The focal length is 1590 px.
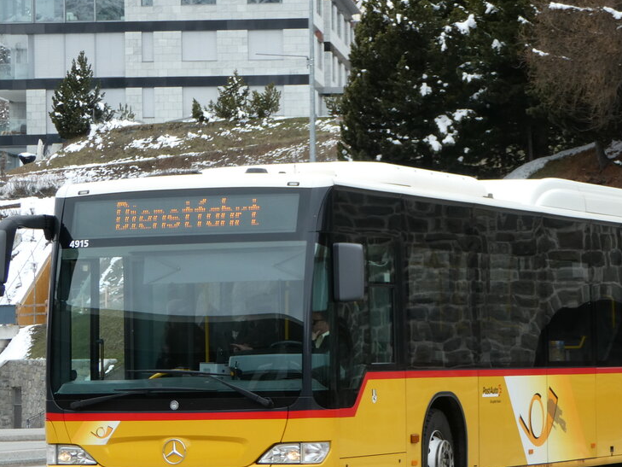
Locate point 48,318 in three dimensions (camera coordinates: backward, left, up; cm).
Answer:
(-1270, 209, -67)

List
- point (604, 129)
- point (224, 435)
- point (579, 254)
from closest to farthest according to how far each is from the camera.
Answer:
point (224, 435) → point (579, 254) → point (604, 129)

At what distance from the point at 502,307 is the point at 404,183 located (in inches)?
78.2

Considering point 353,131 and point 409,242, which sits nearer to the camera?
point 409,242

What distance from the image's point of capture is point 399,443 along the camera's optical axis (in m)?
13.0

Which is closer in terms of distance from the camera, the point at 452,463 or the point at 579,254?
the point at 452,463

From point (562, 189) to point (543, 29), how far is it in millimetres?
21981

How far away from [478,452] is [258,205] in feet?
10.8

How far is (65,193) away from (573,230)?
5.68 metres

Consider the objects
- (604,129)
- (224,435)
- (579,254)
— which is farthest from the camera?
(604,129)

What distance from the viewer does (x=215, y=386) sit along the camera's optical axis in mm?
12329

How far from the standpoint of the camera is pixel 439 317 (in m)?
13.8

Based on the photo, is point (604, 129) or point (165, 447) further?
point (604, 129)

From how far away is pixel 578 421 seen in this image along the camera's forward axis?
1613 centimetres

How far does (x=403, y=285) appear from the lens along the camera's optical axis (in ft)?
43.7

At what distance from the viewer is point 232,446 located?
40.3ft

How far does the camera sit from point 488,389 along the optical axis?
14494 mm

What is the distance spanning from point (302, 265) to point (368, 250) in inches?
32.3

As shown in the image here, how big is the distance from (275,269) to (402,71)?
102 feet

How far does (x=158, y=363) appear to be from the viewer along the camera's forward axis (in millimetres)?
12489

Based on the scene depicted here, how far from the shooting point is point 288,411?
1220cm

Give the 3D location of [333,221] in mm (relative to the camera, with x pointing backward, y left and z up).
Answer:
(-12587, -175, 94)

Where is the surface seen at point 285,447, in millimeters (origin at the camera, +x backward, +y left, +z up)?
(-12203, 196, -1641)
